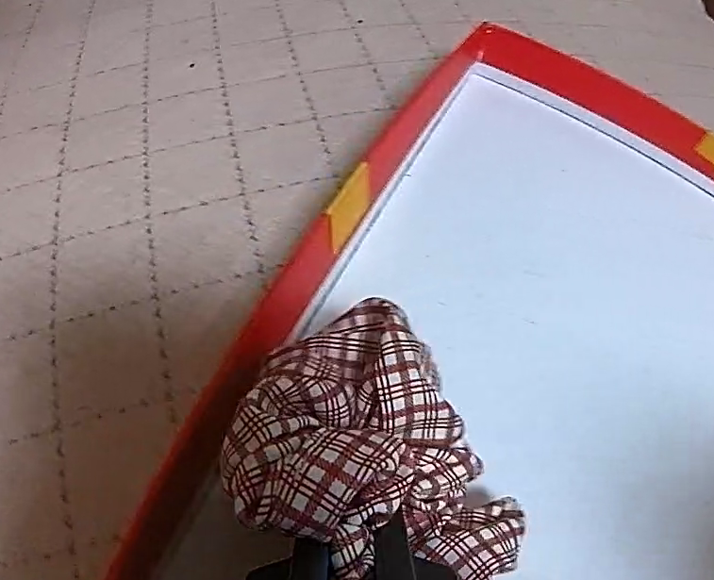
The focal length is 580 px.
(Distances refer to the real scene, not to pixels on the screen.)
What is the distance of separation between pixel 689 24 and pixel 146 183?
427mm

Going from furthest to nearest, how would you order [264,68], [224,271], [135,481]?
1. [264,68]
2. [224,271]
3. [135,481]

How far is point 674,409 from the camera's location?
16.8 cm

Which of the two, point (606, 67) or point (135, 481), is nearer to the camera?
point (135, 481)

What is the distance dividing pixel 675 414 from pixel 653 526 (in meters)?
0.040

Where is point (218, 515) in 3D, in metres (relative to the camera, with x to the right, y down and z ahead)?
(-0.036, 0.057, 0.137)

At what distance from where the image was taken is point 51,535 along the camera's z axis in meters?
0.128

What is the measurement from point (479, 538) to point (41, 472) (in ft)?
0.381

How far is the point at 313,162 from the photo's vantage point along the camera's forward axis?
0.711 feet

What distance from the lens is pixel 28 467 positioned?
13.7cm

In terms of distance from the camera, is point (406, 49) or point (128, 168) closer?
point (128, 168)

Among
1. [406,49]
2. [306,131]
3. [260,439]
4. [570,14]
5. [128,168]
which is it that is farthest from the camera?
[570,14]

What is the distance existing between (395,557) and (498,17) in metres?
0.311

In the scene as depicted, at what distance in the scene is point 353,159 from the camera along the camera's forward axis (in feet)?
0.722

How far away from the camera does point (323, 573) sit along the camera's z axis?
9.1 cm

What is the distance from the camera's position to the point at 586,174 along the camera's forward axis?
8.87 inches

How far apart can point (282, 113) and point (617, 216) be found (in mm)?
141

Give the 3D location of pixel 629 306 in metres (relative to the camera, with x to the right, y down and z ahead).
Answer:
(0.096, 0.004, 0.189)

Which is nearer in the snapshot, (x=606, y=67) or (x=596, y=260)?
(x=596, y=260)

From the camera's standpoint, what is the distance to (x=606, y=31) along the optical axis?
327 mm

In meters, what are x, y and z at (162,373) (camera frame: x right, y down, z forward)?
(-0.056, 0.023, 0.159)

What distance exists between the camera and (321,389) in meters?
0.120

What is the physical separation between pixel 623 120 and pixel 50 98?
260 mm
